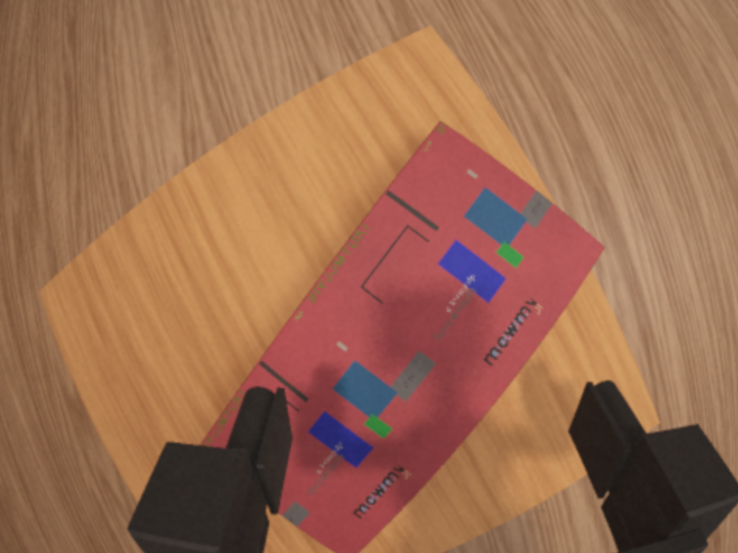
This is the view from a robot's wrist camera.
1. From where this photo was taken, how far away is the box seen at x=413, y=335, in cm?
approximately 20.7cm
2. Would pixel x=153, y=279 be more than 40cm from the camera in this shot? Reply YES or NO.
NO
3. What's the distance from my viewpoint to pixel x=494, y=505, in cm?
approximately 22.0cm
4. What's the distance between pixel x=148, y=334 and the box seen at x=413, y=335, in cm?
approximately 16.8cm
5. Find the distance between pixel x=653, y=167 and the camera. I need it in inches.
approximately 8.6in
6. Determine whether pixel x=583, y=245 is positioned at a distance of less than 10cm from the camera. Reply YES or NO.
NO
